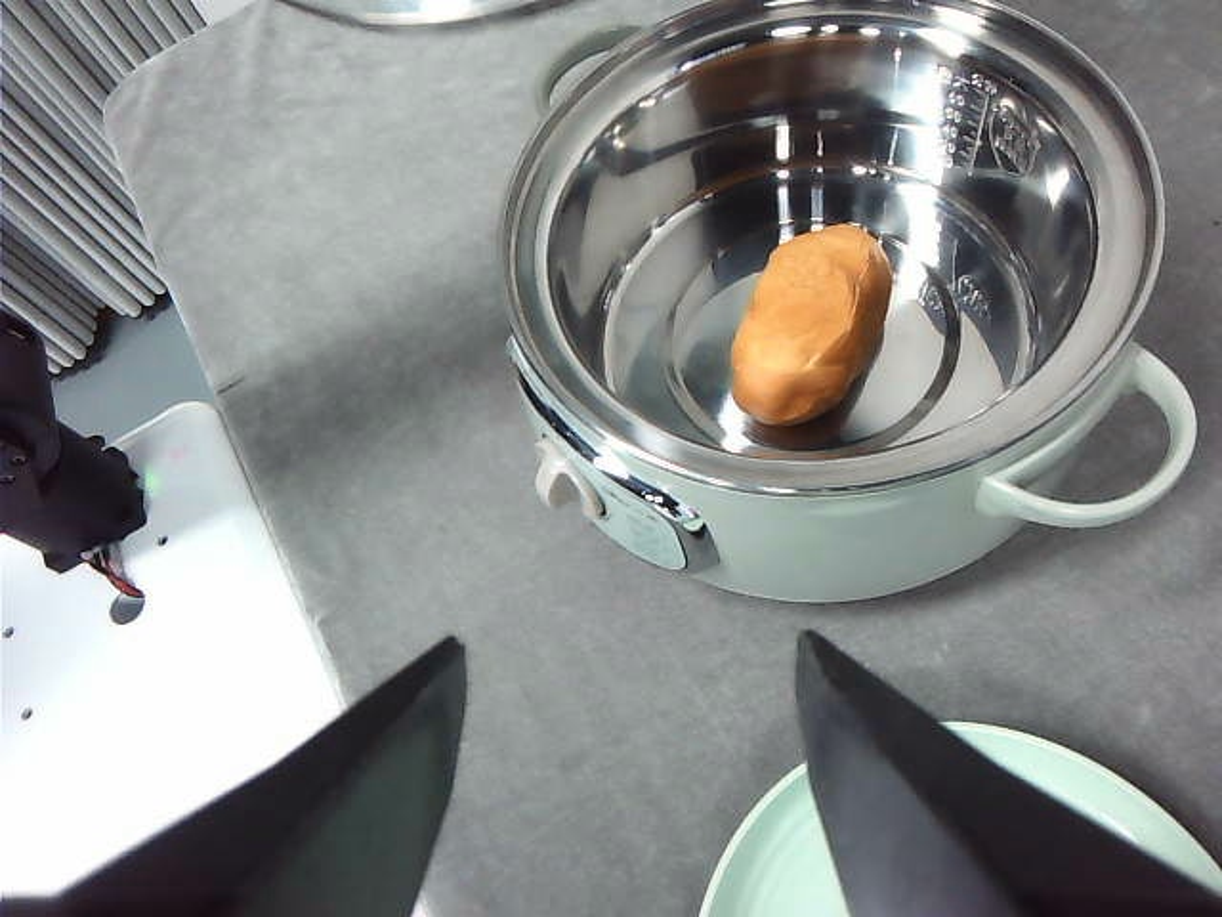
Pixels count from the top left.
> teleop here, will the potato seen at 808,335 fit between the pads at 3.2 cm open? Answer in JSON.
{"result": false}
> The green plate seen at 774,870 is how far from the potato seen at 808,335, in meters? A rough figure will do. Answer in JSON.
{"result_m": 0.21}
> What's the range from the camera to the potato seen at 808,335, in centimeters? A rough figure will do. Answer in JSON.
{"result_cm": 34}
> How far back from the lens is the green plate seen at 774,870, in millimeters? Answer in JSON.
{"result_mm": 342}
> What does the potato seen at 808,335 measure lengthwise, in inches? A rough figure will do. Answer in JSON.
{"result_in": 3}
